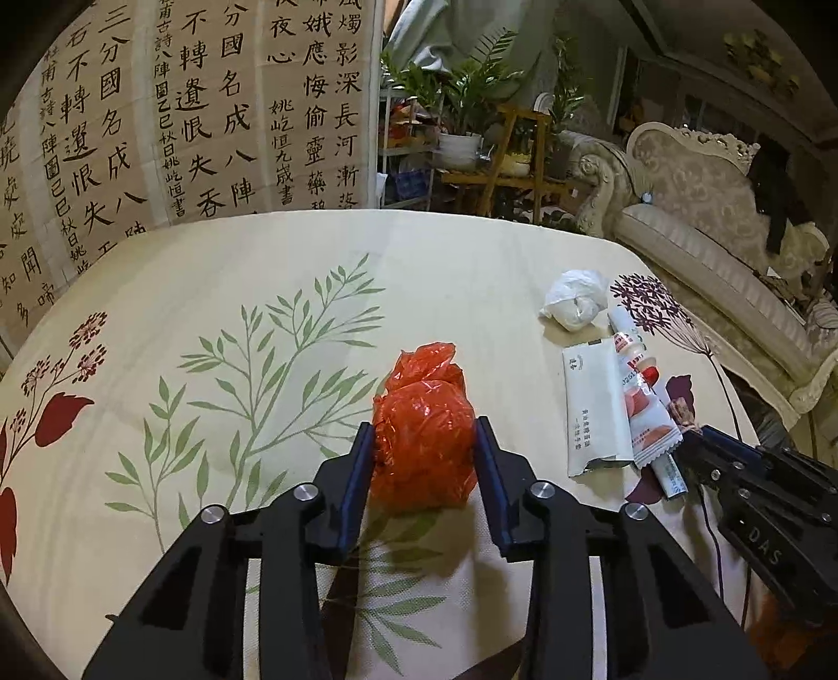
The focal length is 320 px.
Between the crumpled red plastic bag and the floral tablecloth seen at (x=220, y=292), the lens is nearest to the crumpled red plastic bag.
The estimated width of the crumpled red plastic bag is 1.4 in.
